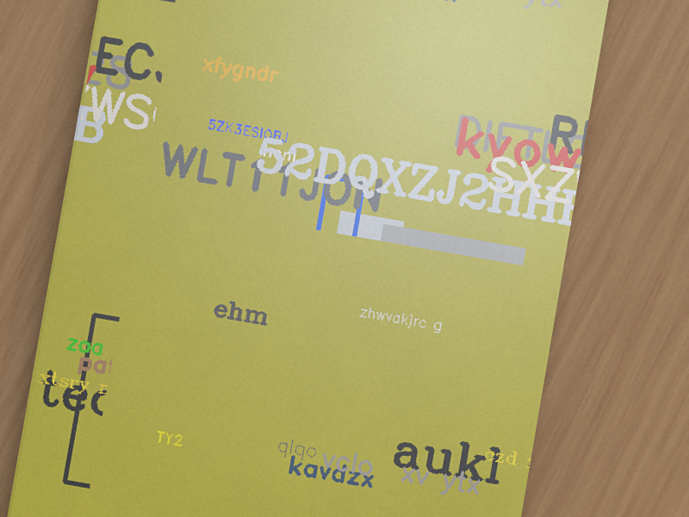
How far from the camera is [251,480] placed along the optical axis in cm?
65.4

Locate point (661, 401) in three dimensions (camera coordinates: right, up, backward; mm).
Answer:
(106, -48, -676)

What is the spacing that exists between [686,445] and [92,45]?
0.780ft

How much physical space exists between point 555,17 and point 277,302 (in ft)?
0.427

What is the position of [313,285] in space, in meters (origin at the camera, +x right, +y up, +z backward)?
(-0.010, -0.009, -0.656)

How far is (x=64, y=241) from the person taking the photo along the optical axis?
2.154 feet

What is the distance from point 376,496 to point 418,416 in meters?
0.029

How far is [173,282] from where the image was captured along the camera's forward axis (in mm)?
656

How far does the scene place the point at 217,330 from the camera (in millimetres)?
656

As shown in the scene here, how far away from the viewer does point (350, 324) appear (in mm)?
656

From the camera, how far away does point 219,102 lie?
2.158 ft

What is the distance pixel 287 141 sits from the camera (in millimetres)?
657

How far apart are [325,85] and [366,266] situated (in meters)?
0.061

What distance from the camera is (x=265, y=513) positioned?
2.146 ft

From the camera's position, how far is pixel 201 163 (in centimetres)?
65.7

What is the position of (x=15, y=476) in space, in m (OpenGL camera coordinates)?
(-0.107, -0.071, -0.655)

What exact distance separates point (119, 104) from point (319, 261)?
0.272 ft

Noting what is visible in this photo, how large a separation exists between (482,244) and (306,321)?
2.47 inches
